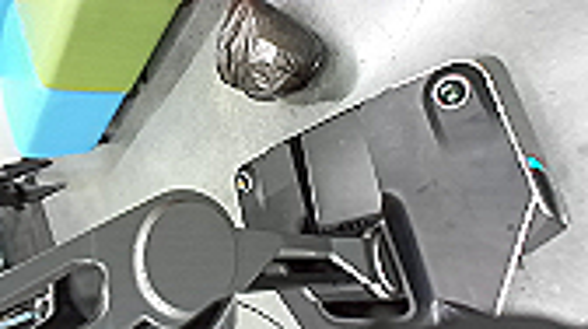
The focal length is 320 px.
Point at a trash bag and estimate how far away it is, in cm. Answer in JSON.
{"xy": [271, 54], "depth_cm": 81.9}
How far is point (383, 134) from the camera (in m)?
0.60
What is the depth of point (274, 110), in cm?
110.3
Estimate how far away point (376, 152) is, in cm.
60.8
